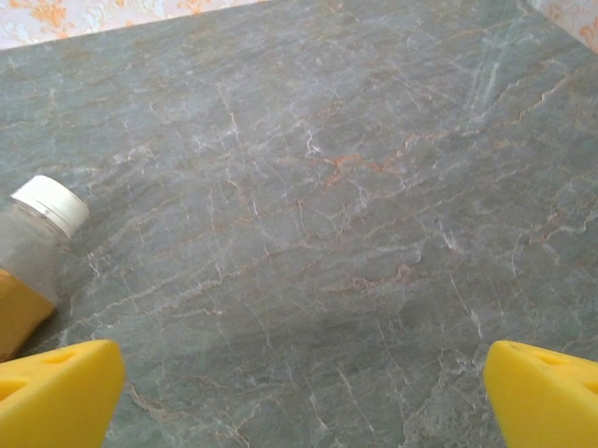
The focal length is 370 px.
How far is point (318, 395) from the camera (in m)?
0.15
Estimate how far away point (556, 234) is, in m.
0.18
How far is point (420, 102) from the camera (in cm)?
25.2
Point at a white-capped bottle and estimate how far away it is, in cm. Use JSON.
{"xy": [44, 214], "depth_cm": 16.6}
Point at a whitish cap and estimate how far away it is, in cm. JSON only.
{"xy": [42, 193], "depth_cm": 16.8}
